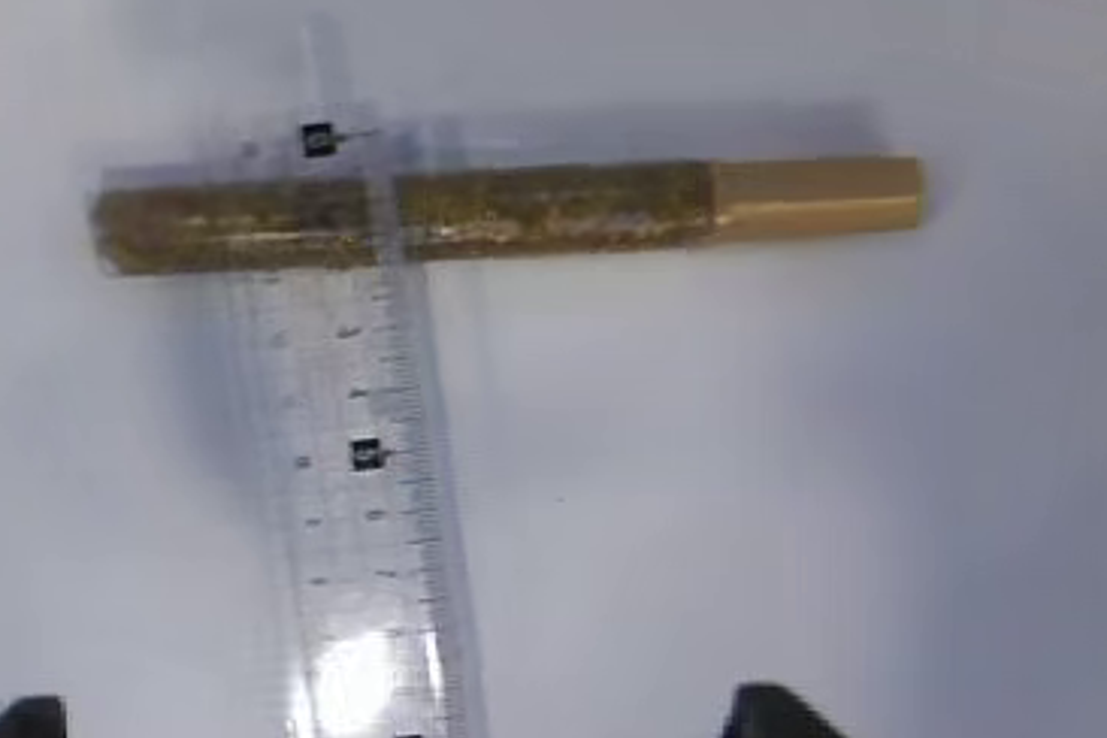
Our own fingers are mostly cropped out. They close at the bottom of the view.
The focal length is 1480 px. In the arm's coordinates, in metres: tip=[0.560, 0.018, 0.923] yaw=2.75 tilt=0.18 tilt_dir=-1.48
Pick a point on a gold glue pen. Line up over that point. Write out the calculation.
Gold glue pen: at (503, 207)
Going straight down, the gripper lands at: (438, 363)
Gap right in the picture ~ 0.009 m
Gap up in the picture ~ 0.028 m
Picture right, in the arm's axes = (cos(yaw), sin(yaw)) = (cos(2.75), sin(2.75)) = (-0.924, 0.382)
Picture up, in the arm's axes = (-sin(yaw), cos(yaw)) = (-0.382, -0.924)
Move = gap right * picture right + gap up * picture up = 0.009 * (-0.924, 0.382) + 0.028 * (-0.382, -0.924) = (-0.019, -0.022) m
Goal = tip + move = (0.560, 0.018) + (-0.019, -0.022) = (0.541, -0.004) m
Length of the move = sqrt((-0.019)**2 + (-0.022)**2) = 0.029 m
Lined up before the move (within 0.02 m)? 0.029 >= 0.02, so no
